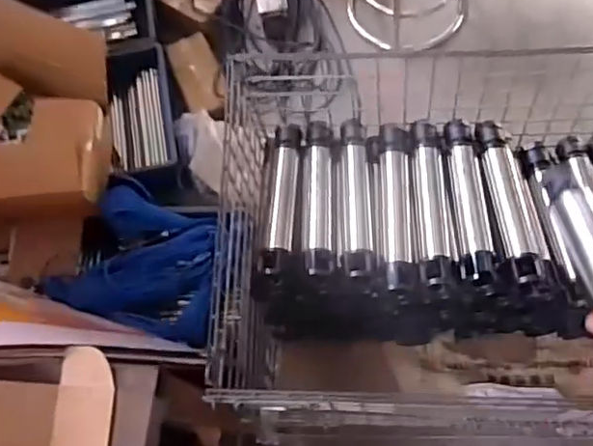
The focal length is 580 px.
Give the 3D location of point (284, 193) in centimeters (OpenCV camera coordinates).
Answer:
(-2.0, -5.6, 115.0)

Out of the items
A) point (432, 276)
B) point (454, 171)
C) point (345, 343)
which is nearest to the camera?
point (432, 276)

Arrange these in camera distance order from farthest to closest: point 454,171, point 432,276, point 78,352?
point 454,171
point 432,276
point 78,352

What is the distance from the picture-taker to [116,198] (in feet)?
5.20

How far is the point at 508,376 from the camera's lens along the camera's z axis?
1256mm

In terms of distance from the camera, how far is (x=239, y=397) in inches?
33.52

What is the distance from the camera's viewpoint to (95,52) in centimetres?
147.8

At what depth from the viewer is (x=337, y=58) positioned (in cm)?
189.7

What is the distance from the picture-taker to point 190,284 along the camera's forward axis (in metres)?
1.50

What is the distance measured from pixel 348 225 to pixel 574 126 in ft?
1.78

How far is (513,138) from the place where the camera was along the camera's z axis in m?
1.17

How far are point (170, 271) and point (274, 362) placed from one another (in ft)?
1.16

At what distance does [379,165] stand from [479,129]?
0.22m

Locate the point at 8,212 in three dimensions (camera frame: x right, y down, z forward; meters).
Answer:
(-0.705, -0.020, 1.513)

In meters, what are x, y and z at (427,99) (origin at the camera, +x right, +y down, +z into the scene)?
(0.264, -0.244, 1.163)

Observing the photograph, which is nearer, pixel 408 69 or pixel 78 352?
pixel 78 352

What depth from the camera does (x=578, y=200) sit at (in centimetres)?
79.4

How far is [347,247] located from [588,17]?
1.38 metres

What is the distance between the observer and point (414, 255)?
3.374 feet

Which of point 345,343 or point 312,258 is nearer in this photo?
point 312,258

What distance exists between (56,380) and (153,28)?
1357 mm

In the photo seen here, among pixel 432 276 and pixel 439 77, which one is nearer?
pixel 432 276

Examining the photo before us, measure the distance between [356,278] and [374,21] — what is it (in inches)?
45.57
